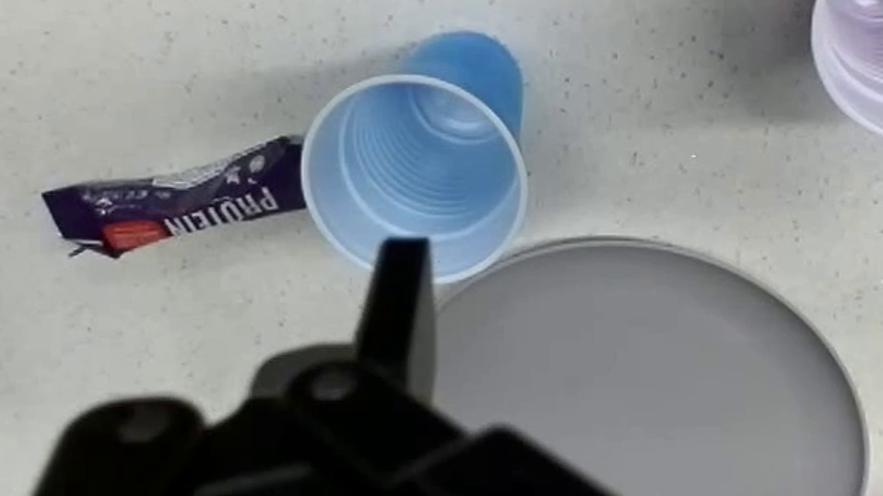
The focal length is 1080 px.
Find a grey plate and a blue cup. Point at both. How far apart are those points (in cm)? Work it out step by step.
Grey plate: pixel (624, 351), depth ~ 57.4 cm
Blue cup: pixel (409, 146), depth ~ 50.6 cm
Offset across the image ~ 15.3 cm
Depth offset = 57.4 - 50.6 = 6.8 cm
Distance = sqrt(offset across the image**2 + depth offset**2) = sqrt(15.3**2 + 6.8**2) = 16.7 cm
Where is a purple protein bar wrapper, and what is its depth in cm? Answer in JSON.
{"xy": [116, 214], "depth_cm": 55.5}
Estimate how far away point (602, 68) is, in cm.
52.3
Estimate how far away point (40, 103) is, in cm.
56.8
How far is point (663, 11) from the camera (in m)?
0.51
